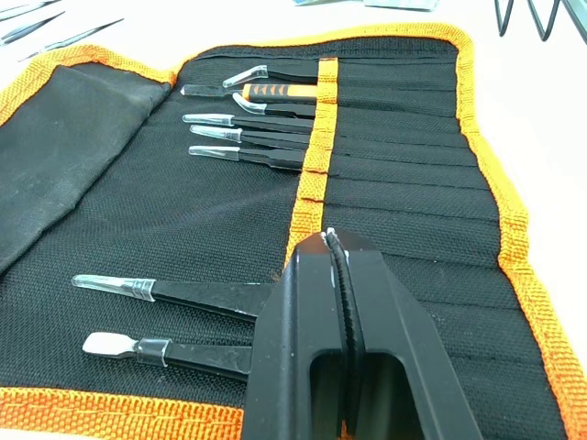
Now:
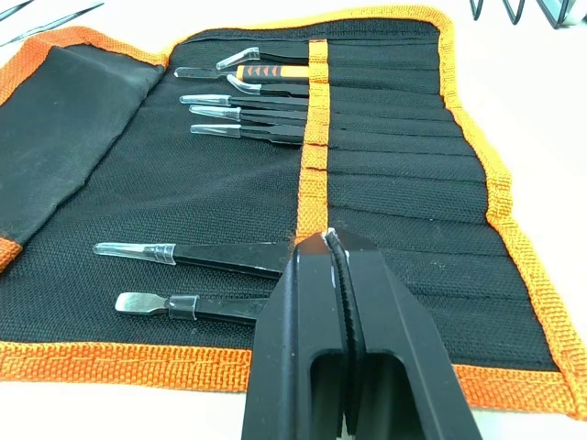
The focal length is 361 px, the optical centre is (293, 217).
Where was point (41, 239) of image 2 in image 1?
[21, 267]
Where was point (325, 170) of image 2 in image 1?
[321, 202]
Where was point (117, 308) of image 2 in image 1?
[85, 348]
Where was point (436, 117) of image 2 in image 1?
[449, 143]
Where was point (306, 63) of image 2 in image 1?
[315, 82]
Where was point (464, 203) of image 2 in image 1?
[473, 243]
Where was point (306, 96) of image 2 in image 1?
[312, 117]
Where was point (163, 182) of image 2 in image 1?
[153, 209]
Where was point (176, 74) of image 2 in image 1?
[183, 92]
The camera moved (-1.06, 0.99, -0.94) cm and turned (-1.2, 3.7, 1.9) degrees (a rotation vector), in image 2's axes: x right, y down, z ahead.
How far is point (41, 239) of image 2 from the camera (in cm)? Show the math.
In image 1: (21, 267)
Lens distortion: small
With the camera's turn undone = (21, 267) rotated by (1.2, -3.7, -1.9) degrees = (-15, 272)
Disparity in x = -15 - 41 = -56 px
Pixels from centre = -15 - 293 = -308 px
Depth = (focal length · move right - pixels from centre · move ahead) / disparity = (361 · (-1.06) - (-308) · (-0.94)) / (-56) = (-382.66 - 289.52) / (-56) = -672.18 / (-56) = 12.0 cm
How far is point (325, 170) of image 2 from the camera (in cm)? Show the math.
In image 1: (321, 202)
Lens distortion: small
With the camera's turn undone = (321, 202) rotated by (1.2, -3.7, -1.9) degrees = (297, 194)
Disparity in x = 297 - 325 = -28 px
Pixels from centre = 297 - 293 = 4 px
Depth = (focal length · move right - pixels from centre · move ahead) / disparity = (361 · (-1.06) - 4 · (-0.94)) / (-28) = (-382.66 - (-3.76)) / (-28) = -378.9 / (-28) = 13.5 cm
